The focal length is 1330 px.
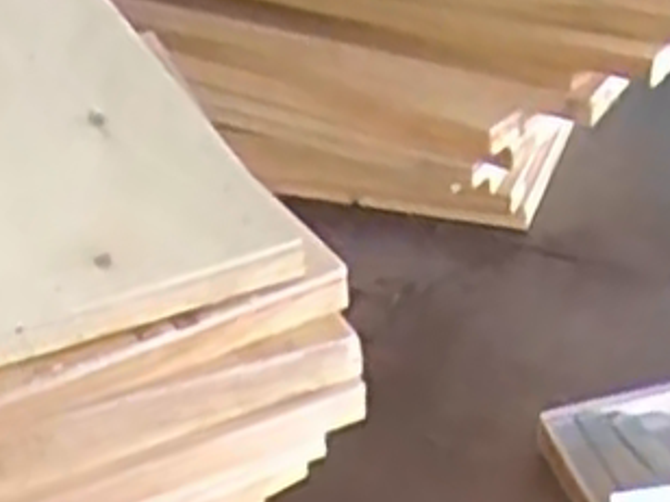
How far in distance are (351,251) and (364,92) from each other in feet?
0.519

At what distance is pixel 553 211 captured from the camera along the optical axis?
4.142 feet

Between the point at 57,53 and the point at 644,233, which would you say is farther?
the point at 644,233

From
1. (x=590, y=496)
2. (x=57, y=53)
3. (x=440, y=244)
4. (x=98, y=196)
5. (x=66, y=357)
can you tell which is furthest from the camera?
(x=440, y=244)

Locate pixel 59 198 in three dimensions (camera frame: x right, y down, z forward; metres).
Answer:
(-0.134, -0.025, 0.642)

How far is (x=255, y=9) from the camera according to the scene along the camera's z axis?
4.035ft

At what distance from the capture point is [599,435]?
96.9 cm

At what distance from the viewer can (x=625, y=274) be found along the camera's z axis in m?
1.243

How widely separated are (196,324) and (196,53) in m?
0.715

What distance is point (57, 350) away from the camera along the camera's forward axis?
1.903 ft

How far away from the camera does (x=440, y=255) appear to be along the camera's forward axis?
4.036 ft

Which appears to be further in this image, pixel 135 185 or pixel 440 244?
pixel 440 244

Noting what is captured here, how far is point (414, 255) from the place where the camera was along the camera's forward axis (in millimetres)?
1233

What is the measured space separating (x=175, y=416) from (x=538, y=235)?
70.5cm

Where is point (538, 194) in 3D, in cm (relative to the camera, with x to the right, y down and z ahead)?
(18.8, -5.2, 124.1)

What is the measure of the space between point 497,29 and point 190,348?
1.955ft

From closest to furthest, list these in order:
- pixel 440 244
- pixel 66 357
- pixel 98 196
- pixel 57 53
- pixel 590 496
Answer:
pixel 66 357 < pixel 98 196 < pixel 57 53 < pixel 590 496 < pixel 440 244

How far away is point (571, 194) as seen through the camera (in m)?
1.260

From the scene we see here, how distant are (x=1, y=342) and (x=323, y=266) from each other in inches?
5.99

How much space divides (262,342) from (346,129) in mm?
614

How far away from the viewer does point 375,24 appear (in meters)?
1.175

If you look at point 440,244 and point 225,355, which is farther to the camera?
point 440,244

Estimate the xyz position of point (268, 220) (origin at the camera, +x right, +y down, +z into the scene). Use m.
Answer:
(-0.031, -0.014, 0.628)
